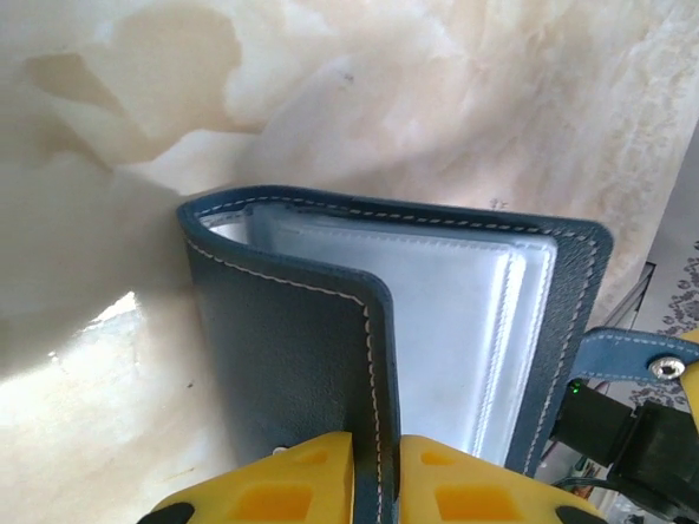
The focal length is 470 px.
**How far from the tips of my gripper is the pale snap located at <668, 368>?**
Approximately 109mm.

